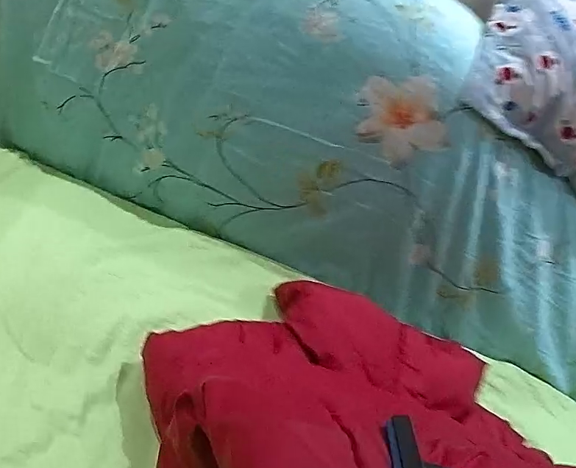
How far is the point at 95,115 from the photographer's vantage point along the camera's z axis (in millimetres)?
437

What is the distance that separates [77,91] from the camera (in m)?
0.424

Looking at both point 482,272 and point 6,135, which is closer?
point 6,135

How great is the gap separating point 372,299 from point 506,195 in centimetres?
21.8

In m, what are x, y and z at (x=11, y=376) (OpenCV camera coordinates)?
(-0.210, 0.094, 0.283)

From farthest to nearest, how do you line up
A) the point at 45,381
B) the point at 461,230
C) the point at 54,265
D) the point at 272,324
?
the point at 461,230 > the point at 272,324 > the point at 54,265 > the point at 45,381

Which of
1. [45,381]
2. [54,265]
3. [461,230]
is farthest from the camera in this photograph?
[461,230]

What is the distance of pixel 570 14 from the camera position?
0.476 m

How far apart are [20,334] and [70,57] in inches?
10.78

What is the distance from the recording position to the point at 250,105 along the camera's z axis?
441 mm

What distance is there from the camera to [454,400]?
449 mm

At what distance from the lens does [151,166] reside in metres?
0.466

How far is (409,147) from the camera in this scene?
47.4 cm

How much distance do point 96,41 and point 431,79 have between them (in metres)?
0.343

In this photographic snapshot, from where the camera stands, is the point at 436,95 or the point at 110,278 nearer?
the point at 110,278

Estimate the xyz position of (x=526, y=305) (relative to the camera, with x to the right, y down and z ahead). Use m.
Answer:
(0.342, 0.094, 0.587)

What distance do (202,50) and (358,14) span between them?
0.510 feet

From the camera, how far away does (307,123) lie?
0.454 metres

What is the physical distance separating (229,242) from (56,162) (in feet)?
0.727

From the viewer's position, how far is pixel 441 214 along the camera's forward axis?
1.692ft

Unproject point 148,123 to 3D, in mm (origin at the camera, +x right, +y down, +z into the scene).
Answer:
(-143, -115, 445)

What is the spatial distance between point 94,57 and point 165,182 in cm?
15.7

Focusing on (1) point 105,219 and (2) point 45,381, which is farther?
(1) point 105,219
